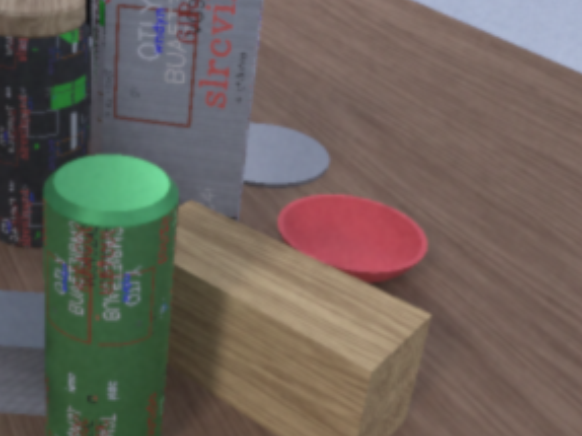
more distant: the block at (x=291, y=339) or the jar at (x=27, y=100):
The jar
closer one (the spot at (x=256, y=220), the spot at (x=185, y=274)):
The spot at (x=185, y=274)
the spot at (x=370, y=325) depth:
38.7 cm
